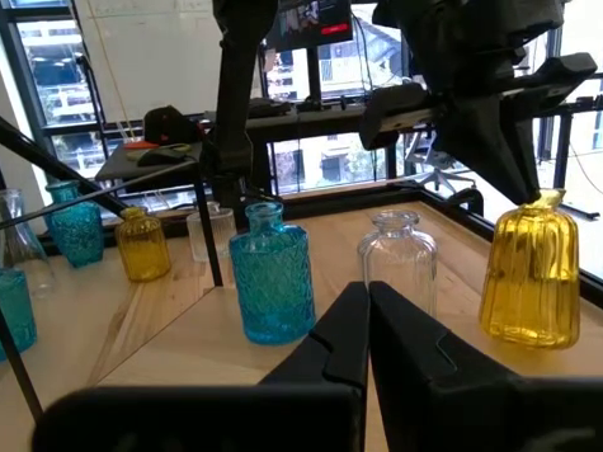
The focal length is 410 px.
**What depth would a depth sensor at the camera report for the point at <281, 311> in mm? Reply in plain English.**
The scene depth at the point at <281, 311> is 332 mm.

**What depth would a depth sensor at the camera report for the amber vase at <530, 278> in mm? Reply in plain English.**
The scene depth at the amber vase at <530, 278> is 277 mm.

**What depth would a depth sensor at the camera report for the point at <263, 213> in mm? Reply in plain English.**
The scene depth at the point at <263, 213> is 326 mm.

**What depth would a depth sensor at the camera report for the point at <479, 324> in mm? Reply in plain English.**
The scene depth at the point at <479, 324> is 329 mm.

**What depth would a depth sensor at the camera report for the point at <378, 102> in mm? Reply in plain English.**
The scene depth at the point at <378, 102> is 268 mm.

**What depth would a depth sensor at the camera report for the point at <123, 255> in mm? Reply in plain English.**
The scene depth at the point at <123, 255> is 586 mm.

